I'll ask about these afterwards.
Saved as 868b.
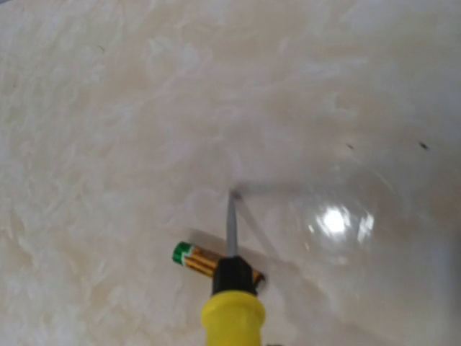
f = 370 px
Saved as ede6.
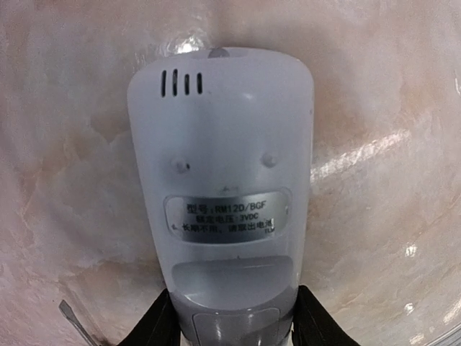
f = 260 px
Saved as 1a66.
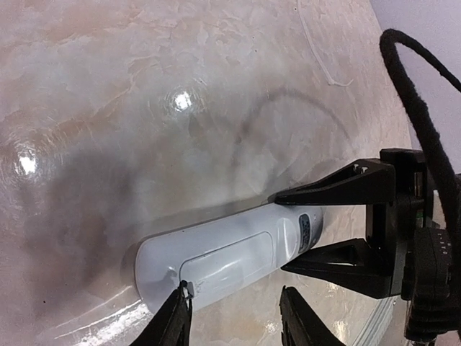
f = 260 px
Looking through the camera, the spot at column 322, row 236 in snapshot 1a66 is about 8.8 in away.
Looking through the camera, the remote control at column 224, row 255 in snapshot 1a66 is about 4.9 in away.
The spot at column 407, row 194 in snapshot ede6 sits 3.2 in from the camera.
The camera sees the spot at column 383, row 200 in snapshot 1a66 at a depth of 5.1 in.
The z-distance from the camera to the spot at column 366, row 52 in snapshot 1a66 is 13.4 in.
